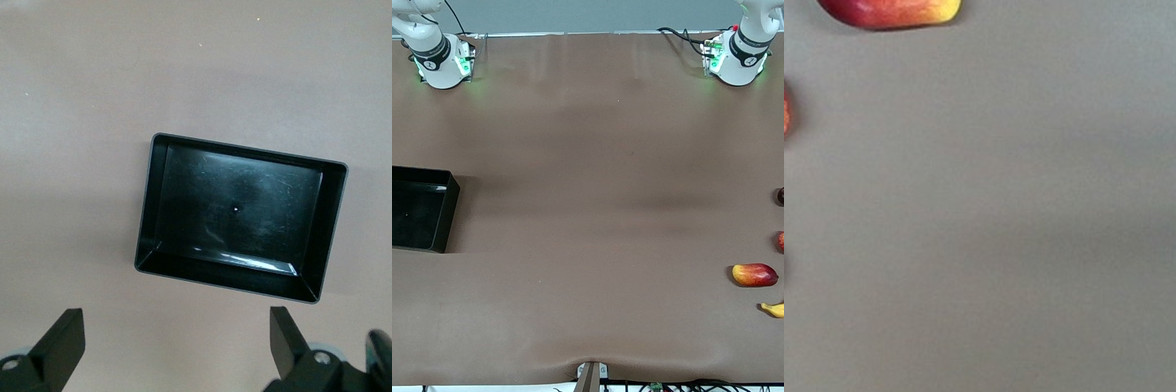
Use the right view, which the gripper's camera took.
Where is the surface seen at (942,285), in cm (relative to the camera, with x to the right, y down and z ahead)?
(-3.6, 8.3, 61.3)

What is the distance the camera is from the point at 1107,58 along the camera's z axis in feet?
1.945

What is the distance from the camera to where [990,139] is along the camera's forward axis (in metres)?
0.594

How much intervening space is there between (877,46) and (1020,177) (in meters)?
0.174

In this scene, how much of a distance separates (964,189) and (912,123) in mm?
76

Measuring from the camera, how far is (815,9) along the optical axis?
1.829ft

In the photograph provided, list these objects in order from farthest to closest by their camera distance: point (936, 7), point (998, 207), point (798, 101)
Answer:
point (998, 207), point (798, 101), point (936, 7)

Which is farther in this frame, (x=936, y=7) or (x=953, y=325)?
(x=953, y=325)

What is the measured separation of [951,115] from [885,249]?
13.7 cm

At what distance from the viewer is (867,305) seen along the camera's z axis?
0.609 meters

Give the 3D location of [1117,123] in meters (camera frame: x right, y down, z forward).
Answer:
(0.118, -0.064, 0.604)

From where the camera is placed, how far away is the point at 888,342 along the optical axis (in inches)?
24.32

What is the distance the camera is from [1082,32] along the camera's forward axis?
0.586 m

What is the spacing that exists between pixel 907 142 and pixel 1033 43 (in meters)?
0.140

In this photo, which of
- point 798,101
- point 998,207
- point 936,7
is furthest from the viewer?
point 998,207

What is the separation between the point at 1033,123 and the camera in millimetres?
596

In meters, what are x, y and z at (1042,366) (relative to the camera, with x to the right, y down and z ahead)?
(0.056, 0.160, 0.637)

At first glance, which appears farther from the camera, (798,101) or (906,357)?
(906,357)

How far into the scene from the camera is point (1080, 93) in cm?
59.6

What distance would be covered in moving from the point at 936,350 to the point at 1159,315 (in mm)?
209

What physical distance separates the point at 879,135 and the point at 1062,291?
22.3 centimetres

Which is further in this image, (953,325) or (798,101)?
(953,325)

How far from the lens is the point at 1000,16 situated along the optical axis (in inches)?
22.69
